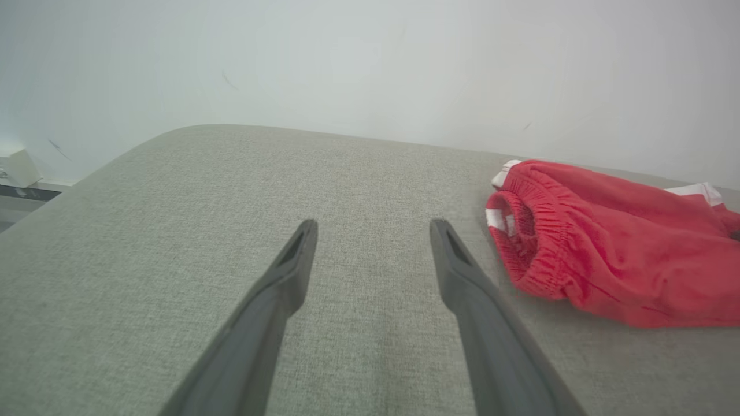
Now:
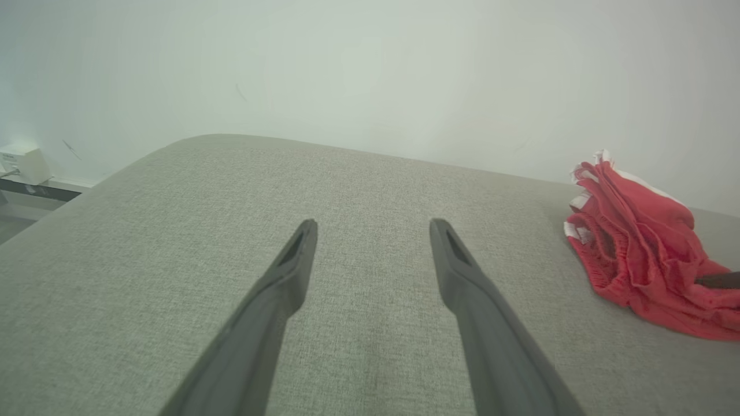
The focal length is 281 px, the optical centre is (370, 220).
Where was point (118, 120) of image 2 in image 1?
[102, 115]
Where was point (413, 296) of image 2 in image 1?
[425, 298]
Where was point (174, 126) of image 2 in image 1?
[161, 119]
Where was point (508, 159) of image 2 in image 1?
[515, 140]
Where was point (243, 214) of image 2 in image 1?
[230, 210]
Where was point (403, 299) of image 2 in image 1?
[413, 302]
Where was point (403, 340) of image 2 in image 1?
[416, 352]
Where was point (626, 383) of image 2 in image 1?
[671, 390]
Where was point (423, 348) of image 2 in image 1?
[439, 361]
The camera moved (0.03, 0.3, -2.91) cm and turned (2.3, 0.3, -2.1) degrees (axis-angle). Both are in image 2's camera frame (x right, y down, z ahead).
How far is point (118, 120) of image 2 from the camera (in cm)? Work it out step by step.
Match in image 1: (102, 115)
Lens distortion: too large to triangulate
Depth by eye ≈ 62.9 cm
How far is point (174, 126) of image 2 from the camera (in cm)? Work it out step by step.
Match in image 1: (161, 119)
Lens distortion: small
Without the rotation = (161, 119) rotated by (-2.3, -0.3, 2.1) degrees = (165, 124)
Parallax in x = 165 - 174 = -9 px, too small to triangulate
Depth by eye ≈ 62.7 cm
